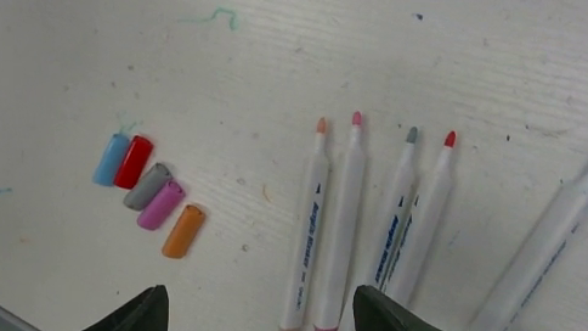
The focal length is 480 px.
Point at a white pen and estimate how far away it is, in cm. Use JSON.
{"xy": [555, 228], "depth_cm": 19.7}
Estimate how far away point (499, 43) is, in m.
0.201
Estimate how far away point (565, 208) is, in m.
0.194
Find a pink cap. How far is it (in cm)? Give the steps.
Location: (170, 195)
Edge pixels: (143, 227), (179, 185)
Size in pixels = √((179 − 143)² + (227 − 185)²) = 55 px
True size ≈ 3.2 cm
Depth = focal length × true size / size in pixels = 480 × 3.2 / 55 = 27.9 cm
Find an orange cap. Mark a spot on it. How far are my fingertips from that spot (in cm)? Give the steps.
Where the fingertips would meet: at (260, 272), depth ≈ 14.9 cm
Orange cap: at (188, 224), depth ≈ 26.2 cm
Ahead = object depth − fingertip depth = 26.2 − 14.9 = 11.3 cm
Right of the fingertips ≈ -4.0 cm
Down from the fingertips ≈ -1.2 cm
Straight-line distance = √(ahead² + right² + down²) = √(11.3² + (-4.0)² + (-1.2)²) = 12.0 cm
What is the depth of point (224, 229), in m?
0.262
